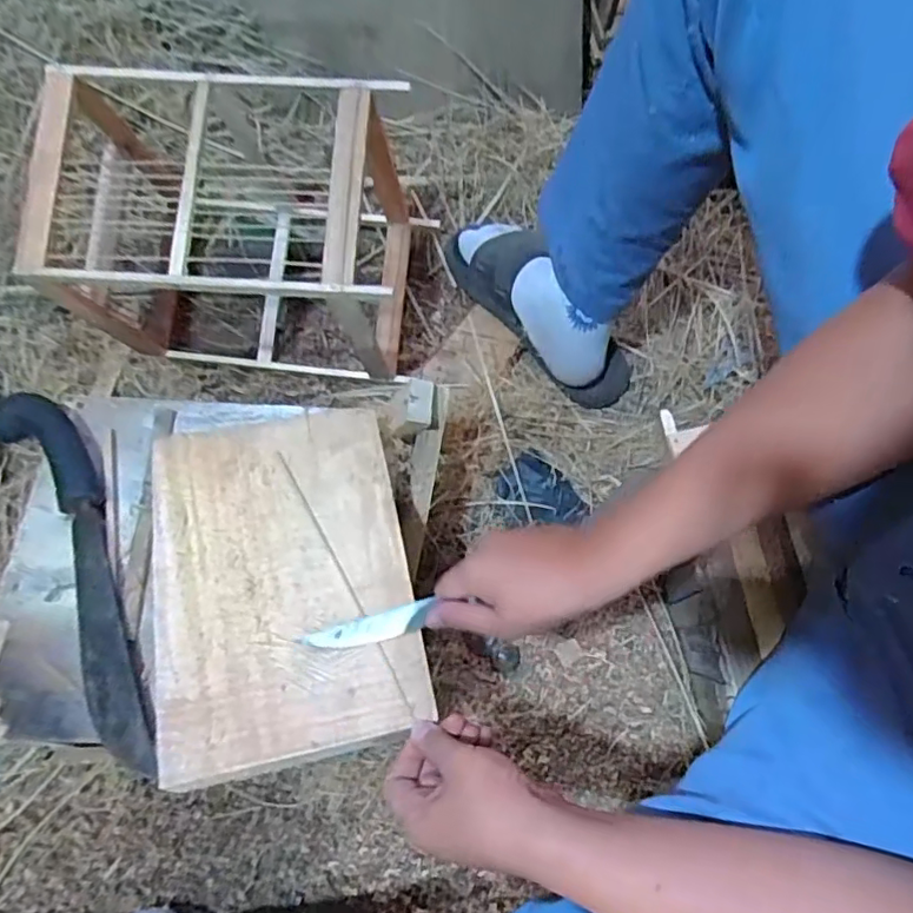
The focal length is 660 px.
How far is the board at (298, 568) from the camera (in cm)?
52.0
